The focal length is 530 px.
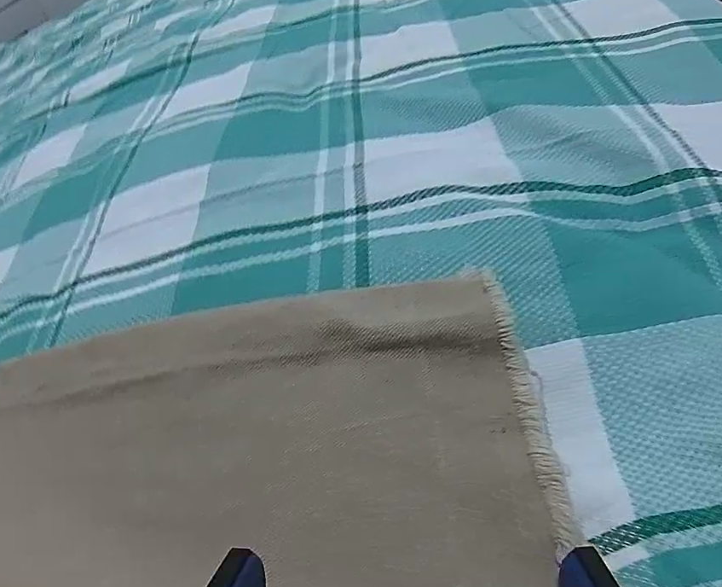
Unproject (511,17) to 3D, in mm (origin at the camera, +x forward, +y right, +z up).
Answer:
(371, 111, 230)

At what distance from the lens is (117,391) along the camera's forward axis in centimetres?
18.3

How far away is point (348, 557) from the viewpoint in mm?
120

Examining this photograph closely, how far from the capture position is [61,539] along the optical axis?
0.472 feet

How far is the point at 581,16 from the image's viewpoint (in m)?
0.353

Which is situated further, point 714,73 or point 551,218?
point 714,73

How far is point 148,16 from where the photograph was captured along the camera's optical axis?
2.165 ft

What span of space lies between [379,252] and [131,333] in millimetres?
107

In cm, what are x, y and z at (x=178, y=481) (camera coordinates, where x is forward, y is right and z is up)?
(14.9, -5.8, -5.5)

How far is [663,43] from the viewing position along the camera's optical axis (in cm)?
30.6

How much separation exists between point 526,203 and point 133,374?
0.176 metres

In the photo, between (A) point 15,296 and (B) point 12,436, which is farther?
(A) point 15,296

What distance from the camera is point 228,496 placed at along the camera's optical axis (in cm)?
14.1

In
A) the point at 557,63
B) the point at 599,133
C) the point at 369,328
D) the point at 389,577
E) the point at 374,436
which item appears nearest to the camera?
the point at 389,577

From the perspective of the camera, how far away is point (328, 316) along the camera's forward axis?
17.6 centimetres

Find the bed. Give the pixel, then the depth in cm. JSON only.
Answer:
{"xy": [573, 133], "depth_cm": 25.1}

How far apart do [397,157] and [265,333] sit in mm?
128

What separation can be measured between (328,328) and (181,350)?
2.30 inches
